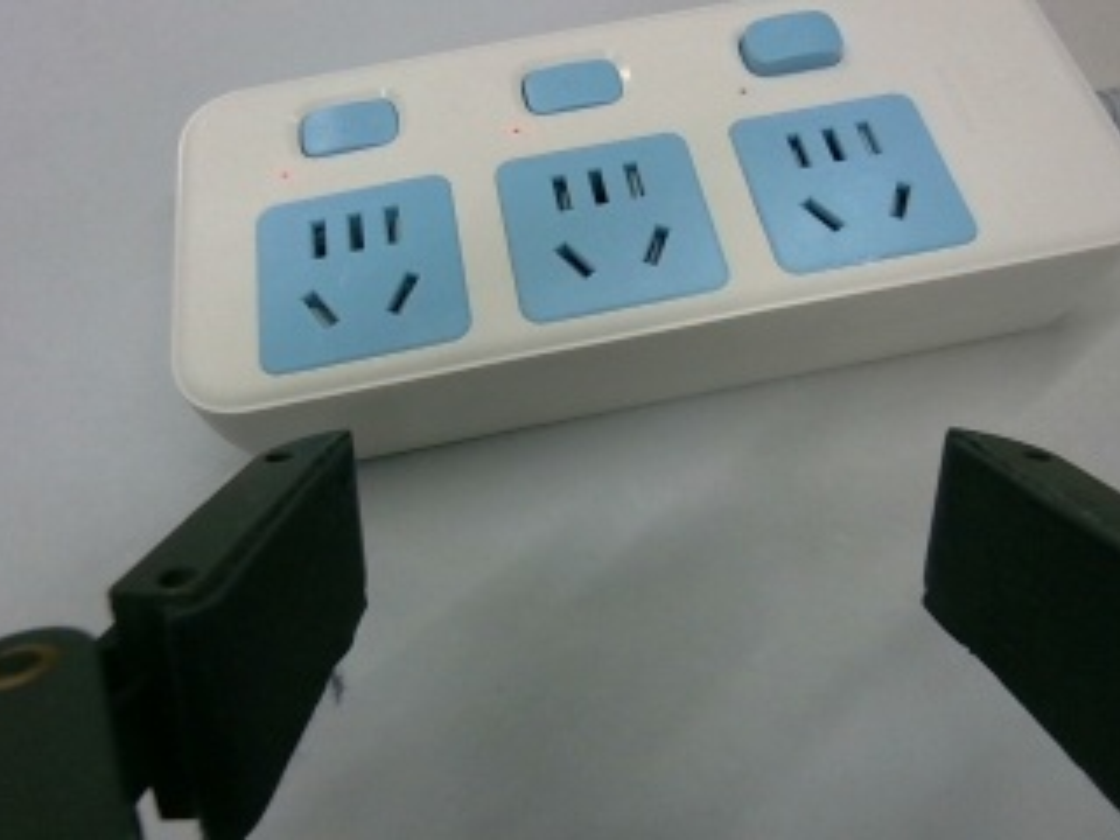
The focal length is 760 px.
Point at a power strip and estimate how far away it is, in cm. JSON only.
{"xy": [635, 211], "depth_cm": 13.1}
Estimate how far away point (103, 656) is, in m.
0.062
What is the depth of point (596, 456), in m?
0.145
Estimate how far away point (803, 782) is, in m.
0.121
